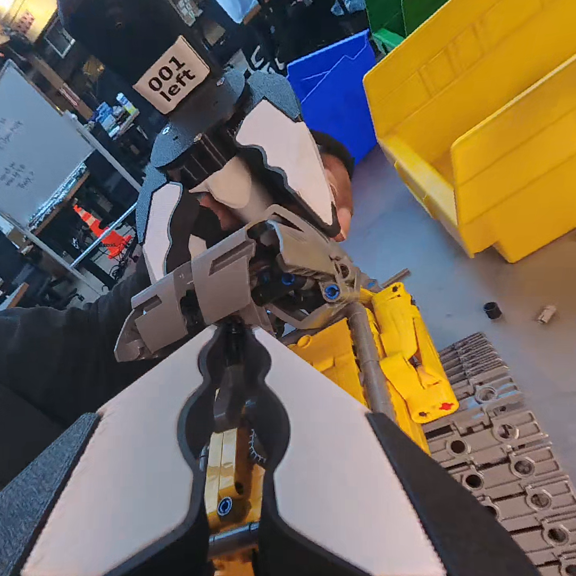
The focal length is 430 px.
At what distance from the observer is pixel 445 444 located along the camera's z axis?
0.16 metres

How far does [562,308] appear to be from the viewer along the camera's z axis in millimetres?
263

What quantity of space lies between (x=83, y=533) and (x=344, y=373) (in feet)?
0.38

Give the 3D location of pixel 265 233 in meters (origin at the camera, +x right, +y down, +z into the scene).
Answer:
(-0.009, -0.016, 0.147)

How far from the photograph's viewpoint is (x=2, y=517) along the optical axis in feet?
0.20

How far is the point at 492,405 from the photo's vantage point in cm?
15.6

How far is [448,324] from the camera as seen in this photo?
11.93 inches

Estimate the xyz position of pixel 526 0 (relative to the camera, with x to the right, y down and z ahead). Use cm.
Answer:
(18.1, -21.5, 41.3)

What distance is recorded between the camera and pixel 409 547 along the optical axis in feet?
0.21

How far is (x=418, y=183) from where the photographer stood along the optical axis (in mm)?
350

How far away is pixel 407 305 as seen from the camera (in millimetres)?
184

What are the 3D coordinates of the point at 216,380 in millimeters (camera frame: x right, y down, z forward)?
(-21, 28, 121)

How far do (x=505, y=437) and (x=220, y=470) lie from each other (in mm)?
102

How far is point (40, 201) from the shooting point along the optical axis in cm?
302.0
